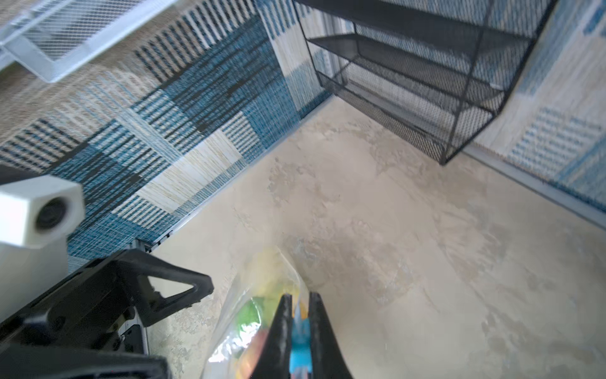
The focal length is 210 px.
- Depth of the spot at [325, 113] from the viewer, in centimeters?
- 58.5 centimeters
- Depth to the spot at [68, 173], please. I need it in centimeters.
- 42.8 centimeters
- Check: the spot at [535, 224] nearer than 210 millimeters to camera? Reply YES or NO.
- NO
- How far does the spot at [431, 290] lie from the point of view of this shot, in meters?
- 0.321 meters
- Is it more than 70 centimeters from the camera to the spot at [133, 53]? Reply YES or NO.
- NO
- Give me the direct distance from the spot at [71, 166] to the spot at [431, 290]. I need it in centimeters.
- 68.5 centimeters
